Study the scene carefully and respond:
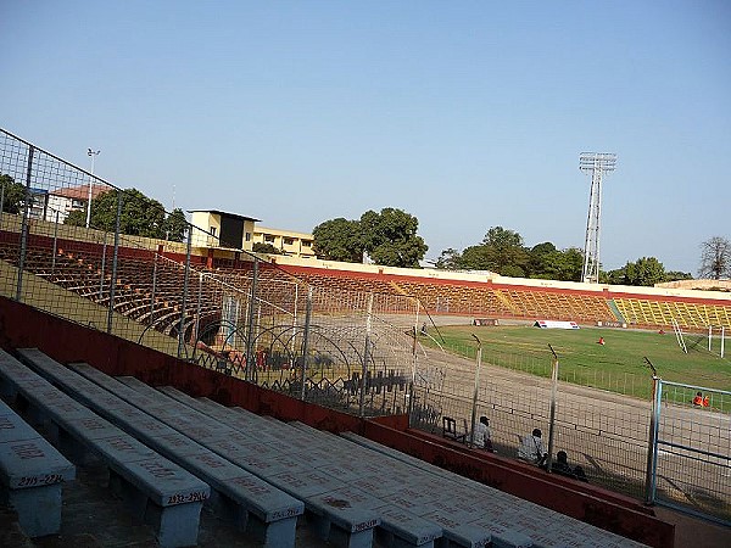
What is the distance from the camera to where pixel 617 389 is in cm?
1856

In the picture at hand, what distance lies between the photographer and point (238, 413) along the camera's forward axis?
6250 millimetres

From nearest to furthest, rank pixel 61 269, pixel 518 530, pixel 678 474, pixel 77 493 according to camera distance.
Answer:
pixel 77 493
pixel 518 530
pixel 61 269
pixel 678 474

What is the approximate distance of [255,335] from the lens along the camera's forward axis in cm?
797

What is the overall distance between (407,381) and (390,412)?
36.1 inches

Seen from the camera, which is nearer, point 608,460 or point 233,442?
point 233,442

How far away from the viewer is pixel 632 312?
5759cm

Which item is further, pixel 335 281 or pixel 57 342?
pixel 335 281

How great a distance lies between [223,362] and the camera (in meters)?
7.67

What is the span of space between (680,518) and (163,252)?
968 cm

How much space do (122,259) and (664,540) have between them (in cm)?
851

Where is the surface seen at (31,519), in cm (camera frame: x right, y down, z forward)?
(-137, 100, 233)

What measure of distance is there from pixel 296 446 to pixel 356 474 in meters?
0.84

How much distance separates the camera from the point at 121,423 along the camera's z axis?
12.4 ft

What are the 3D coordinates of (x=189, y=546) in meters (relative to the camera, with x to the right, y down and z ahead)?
(-0.82, 1.26, 2.64)

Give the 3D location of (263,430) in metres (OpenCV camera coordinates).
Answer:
(-1.00, 1.55, 5.63)

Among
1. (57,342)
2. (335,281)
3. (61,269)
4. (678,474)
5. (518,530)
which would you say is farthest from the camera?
(335,281)

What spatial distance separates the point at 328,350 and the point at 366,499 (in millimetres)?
5303

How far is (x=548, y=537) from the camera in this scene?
4.33 meters

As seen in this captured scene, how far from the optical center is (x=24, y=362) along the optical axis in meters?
5.03

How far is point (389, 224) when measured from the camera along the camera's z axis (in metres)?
75.9

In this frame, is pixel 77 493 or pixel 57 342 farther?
pixel 57 342

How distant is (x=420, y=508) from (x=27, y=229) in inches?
207
